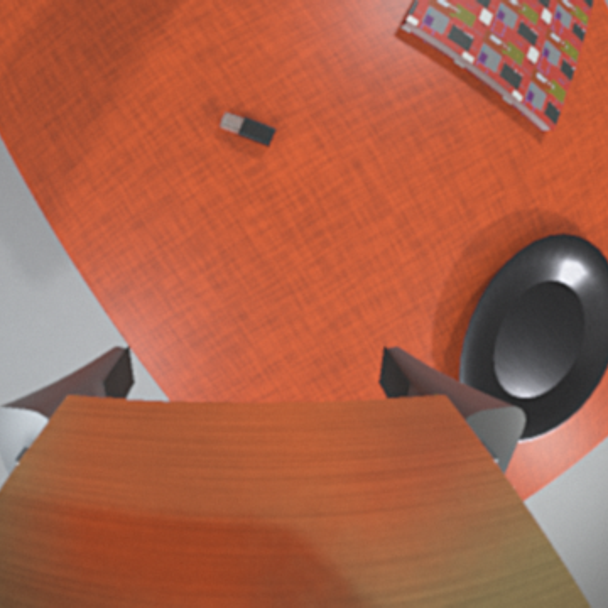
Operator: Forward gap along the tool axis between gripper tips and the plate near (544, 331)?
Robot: 172 millimeters
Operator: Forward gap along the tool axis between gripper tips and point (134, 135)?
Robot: 193 millimeters
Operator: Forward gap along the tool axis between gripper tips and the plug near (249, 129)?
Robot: 178 millimeters
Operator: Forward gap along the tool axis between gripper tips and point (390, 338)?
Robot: 179 millimeters
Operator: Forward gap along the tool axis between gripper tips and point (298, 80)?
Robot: 193 millimeters
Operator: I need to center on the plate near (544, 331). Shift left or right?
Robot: Right
